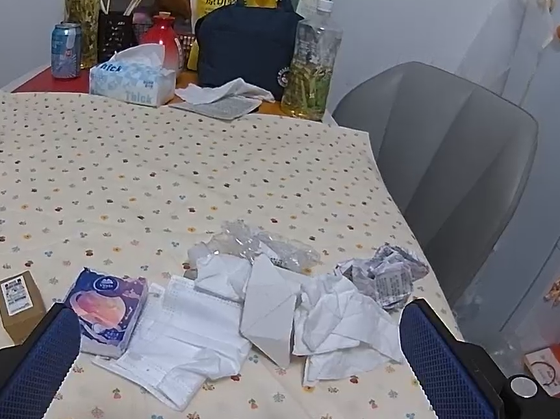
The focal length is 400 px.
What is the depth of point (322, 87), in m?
0.73
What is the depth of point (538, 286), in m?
0.93
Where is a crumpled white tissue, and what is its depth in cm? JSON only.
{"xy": [336, 323], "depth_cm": 26.3}
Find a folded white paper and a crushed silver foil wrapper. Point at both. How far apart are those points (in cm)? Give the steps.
Folded white paper: at (268, 312), depth: about 26.5 cm
Crushed silver foil wrapper: at (384, 274), depth: about 30.1 cm
Gap across the image: about 9.8 cm
Depth gap = 30.1 - 26.5 = 3.6 cm
Straight-line distance = sqrt(gap across the image^2 + depth gap^2) = sqrt(9.8^2 + 3.6^2) = 10.4 cm
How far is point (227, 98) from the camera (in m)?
0.76
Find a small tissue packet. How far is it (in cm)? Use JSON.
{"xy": [108, 309], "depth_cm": 26.6}
